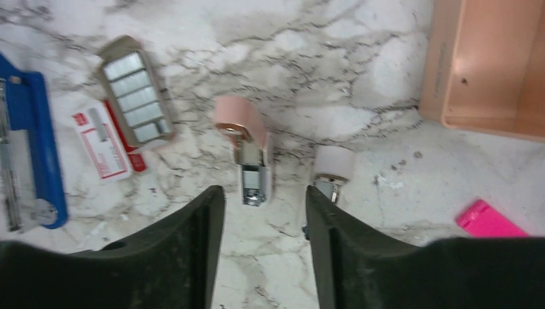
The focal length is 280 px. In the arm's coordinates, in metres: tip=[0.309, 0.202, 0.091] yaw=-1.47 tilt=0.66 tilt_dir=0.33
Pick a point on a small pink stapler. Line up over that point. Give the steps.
Small pink stapler: at (237, 117)
Going straight down, the gripper lands at: (284, 157)
Offset right in the image ≈ -0.016 m
Offset up in the image ≈ 0.039 m
Image right, in the arm's axes = (cos(yaw), sin(yaw)) = (cos(-1.47), sin(-1.47)) = (0.101, -0.995)
Image up, in the arm's axes = (-sin(yaw), cos(yaw)) = (0.995, 0.101)
Move = offset right · image right + offset up · image up = -0.016 · (0.101, -0.995) + 0.039 · (0.995, 0.101) = (0.037, 0.020) m
New position = tip + move = (0.309, 0.202) + (0.037, 0.020) = (0.346, 0.222) m
Length of the move = √(0.037² + 0.020²) = 0.042 m
Lined up before the move (within 0.02 m)? 0.042 ≥ 0.02, so no
